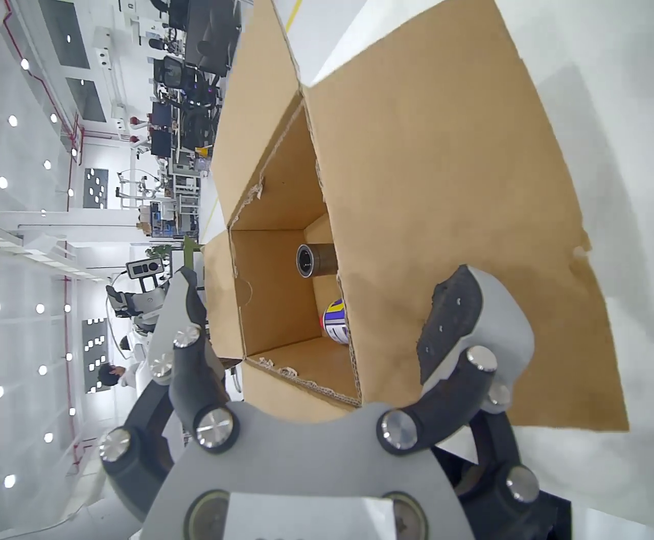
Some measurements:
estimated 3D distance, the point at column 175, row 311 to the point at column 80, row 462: 293.0 inches
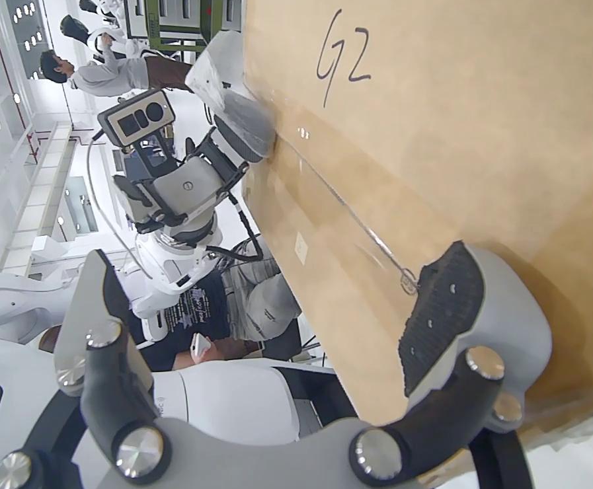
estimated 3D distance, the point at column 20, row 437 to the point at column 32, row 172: 253.3 inches
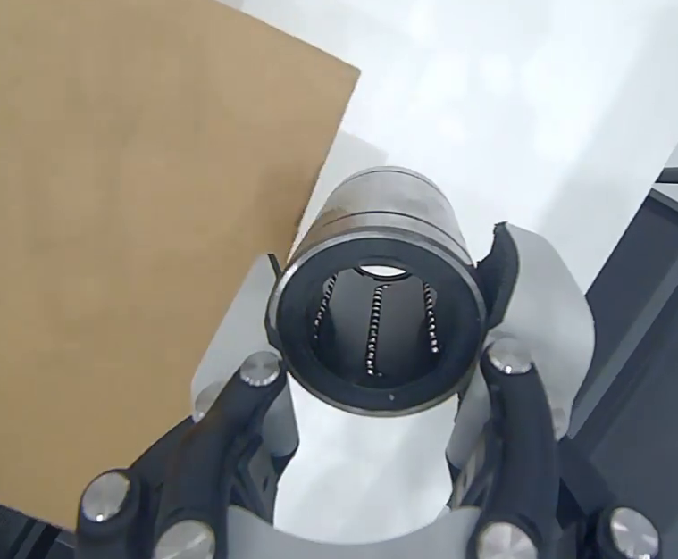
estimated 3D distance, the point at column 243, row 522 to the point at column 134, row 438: 5.1 inches
